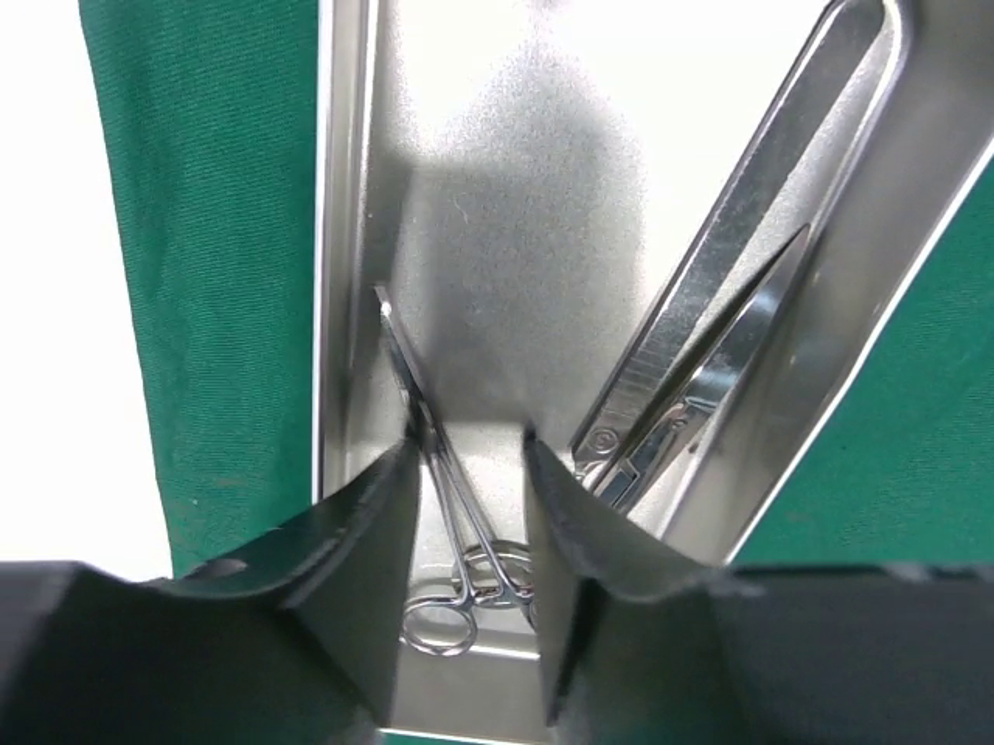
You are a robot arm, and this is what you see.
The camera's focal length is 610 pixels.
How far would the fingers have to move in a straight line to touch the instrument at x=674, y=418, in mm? 48
